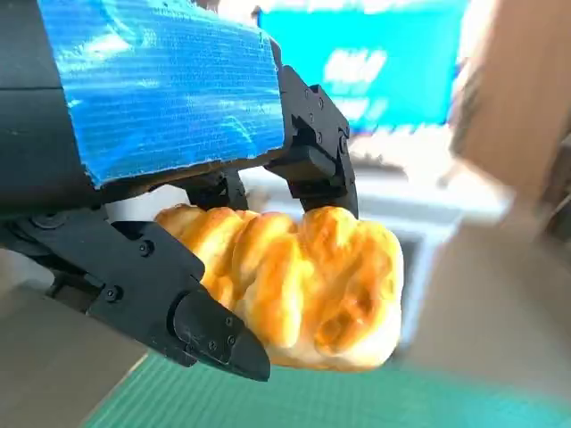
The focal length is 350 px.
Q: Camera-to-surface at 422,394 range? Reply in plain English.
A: Looks like 33.2 centimetres.
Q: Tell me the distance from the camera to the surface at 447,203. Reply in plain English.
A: Maybe 58.1 centimetres.
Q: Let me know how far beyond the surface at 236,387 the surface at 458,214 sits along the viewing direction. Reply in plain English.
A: Something like 26.6 centimetres.
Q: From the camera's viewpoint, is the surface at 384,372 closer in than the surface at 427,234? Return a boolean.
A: True
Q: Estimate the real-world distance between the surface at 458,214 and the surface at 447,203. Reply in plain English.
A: Estimated: 2.8 centimetres.
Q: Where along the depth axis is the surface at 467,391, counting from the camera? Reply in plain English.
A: Depth: 34.0 centimetres.
